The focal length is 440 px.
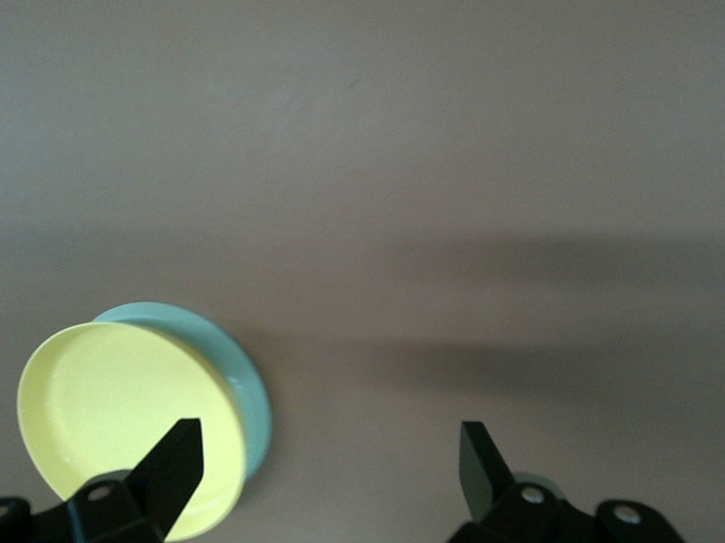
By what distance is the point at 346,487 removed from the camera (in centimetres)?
34.8

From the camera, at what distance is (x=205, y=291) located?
32.8 cm

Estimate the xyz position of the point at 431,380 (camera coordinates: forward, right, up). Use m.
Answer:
(0.317, 0.047, -0.078)

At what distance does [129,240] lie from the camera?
1.075ft

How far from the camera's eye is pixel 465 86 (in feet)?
0.88

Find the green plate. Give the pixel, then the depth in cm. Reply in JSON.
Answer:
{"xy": [240, 368], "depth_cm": 32.6}

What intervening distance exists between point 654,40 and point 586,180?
84 mm

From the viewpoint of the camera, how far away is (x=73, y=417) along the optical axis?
1.133ft

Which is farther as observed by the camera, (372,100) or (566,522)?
(372,100)

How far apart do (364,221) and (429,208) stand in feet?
0.15

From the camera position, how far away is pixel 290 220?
30.6cm

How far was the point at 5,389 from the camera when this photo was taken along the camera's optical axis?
378mm

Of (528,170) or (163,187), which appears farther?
(163,187)

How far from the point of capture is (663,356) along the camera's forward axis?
0.942ft

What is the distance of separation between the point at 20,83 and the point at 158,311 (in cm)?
19.0

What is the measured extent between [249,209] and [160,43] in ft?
0.41

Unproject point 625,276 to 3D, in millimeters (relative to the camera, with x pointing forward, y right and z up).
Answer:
(279, 167, -2)

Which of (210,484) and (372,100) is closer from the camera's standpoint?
(372,100)

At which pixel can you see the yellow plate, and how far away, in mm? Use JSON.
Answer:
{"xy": [119, 419], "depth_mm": 342}
